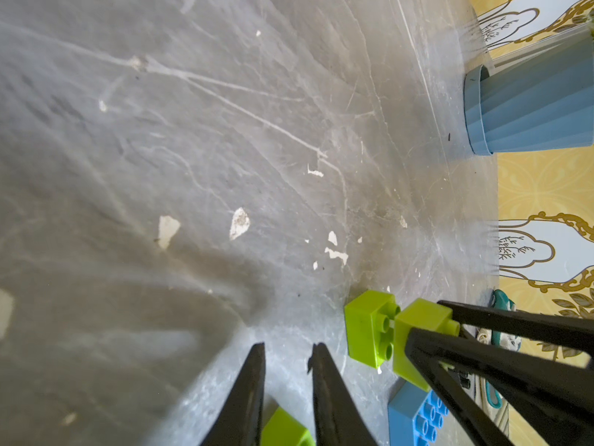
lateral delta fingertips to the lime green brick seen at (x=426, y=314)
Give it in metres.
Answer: 0.077 metres right
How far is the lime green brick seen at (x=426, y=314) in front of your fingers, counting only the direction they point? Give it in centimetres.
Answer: 3.6 centimetres
